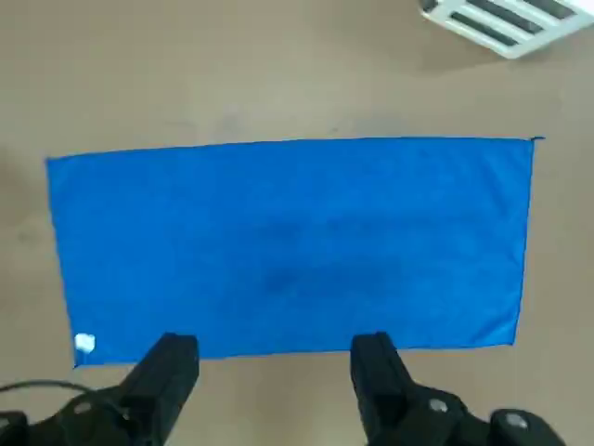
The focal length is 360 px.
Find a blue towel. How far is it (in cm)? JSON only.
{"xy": [258, 248], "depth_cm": 56.6}
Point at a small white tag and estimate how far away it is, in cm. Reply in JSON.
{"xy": [83, 339], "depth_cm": 58.9}
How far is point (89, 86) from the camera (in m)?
0.524
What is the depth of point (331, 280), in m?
0.577
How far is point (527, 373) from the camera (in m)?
0.616
